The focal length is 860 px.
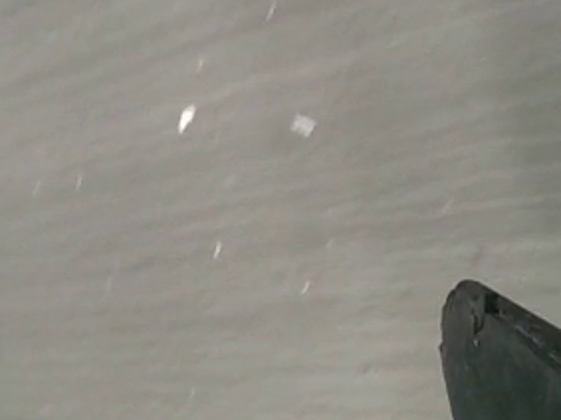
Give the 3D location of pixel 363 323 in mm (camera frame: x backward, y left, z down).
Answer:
(-365, -34, 47)

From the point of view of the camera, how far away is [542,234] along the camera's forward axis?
12.50 inches

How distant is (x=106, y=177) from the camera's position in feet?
1.419

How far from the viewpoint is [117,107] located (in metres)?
0.420

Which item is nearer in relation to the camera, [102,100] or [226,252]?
[226,252]

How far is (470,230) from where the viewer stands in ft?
1.090

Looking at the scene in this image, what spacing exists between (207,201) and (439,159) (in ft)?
0.381

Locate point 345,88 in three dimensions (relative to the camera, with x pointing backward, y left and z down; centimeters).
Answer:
(-35.0, -2.6, -5.0)

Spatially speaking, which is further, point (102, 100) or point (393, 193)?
point (102, 100)

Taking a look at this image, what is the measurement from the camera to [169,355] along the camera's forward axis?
43.0 cm

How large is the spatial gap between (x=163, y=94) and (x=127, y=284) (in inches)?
4.01

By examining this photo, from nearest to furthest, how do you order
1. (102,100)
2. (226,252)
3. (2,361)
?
(226,252) → (102,100) → (2,361)

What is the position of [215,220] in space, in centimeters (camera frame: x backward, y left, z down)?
(-39.9, 3.1, 0.5)

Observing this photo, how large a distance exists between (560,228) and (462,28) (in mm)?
80

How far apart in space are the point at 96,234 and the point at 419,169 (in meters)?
0.186

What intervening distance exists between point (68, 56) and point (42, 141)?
5.1 centimetres

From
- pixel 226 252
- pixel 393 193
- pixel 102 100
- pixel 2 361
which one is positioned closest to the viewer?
pixel 393 193

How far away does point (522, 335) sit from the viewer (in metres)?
0.110

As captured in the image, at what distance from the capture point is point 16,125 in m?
0.465

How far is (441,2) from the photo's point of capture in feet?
1.057

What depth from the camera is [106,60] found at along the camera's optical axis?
41.9 centimetres

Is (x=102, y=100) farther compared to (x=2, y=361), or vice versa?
(x=2, y=361)
